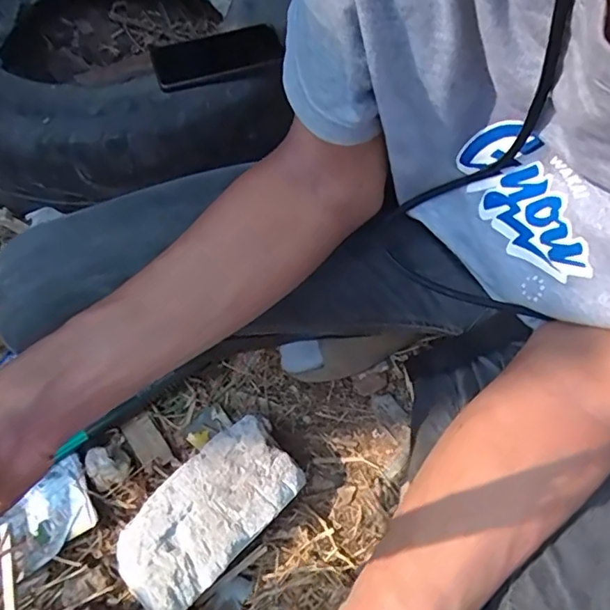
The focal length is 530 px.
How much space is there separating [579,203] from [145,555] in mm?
471

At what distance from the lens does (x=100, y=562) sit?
1.833 feet

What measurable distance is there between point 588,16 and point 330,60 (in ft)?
0.435

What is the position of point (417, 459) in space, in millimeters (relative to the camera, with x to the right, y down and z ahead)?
(101, 139, 478)

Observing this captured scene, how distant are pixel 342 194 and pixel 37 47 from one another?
770 mm

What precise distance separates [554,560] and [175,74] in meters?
0.599

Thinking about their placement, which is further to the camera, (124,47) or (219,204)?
(124,47)

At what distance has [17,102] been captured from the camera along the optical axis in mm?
625

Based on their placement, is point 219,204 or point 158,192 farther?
point 158,192

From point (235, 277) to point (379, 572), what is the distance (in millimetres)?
185

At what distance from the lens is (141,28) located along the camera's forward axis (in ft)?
3.127

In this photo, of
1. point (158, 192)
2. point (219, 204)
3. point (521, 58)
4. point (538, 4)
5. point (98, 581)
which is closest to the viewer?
point (538, 4)

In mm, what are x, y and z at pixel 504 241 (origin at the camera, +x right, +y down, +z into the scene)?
(130, -41, 346)

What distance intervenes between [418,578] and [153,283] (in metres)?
0.216

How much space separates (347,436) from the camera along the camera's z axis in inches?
25.02

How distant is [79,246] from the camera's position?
36.4 cm

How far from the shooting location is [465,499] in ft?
0.911

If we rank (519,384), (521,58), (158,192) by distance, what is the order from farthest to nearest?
(158,192)
(519,384)
(521,58)

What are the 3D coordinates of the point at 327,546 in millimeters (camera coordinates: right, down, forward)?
(24, 261, 575)

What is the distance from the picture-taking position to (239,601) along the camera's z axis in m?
0.550

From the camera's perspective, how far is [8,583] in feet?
1.732

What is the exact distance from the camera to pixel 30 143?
2.011 feet

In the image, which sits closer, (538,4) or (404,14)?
(538,4)
